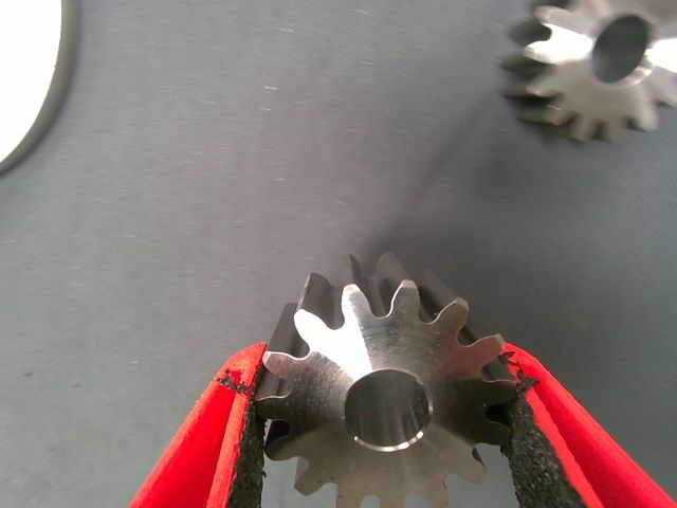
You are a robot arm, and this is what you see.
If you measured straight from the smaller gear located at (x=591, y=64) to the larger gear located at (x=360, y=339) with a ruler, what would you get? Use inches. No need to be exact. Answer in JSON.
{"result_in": 4}
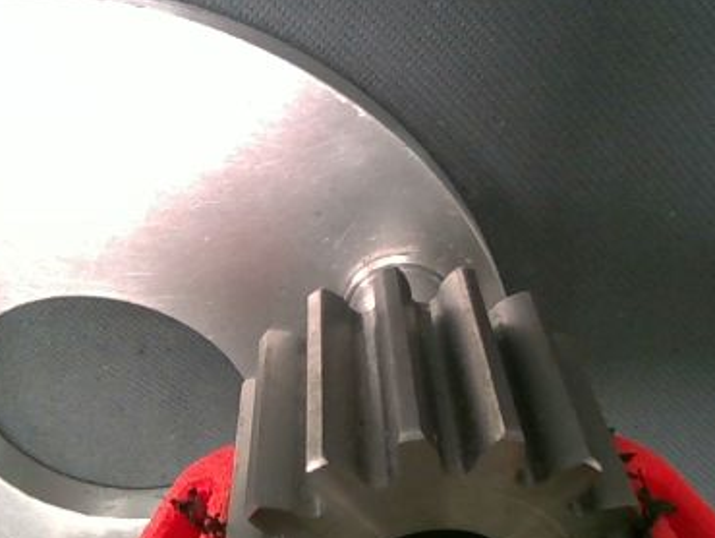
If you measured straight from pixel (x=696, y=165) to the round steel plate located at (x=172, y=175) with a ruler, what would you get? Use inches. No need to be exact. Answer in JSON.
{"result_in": 3}
